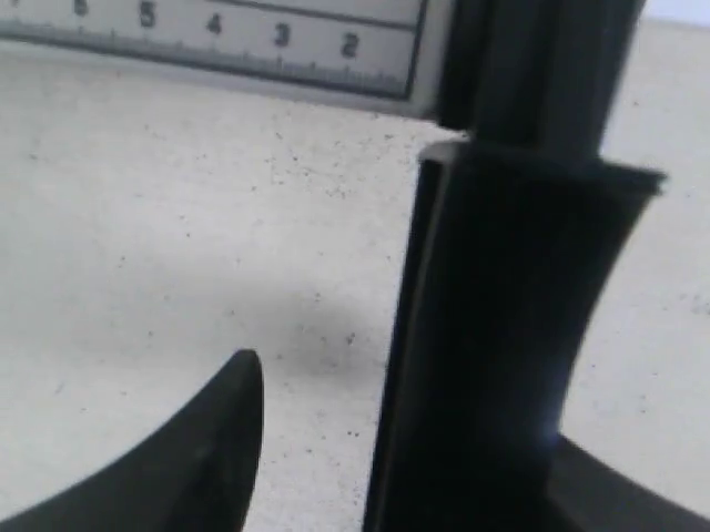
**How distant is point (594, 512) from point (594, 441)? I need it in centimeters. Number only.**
7.4

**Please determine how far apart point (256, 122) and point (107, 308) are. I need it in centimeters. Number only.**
6.0

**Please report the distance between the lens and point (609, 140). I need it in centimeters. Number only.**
11.0

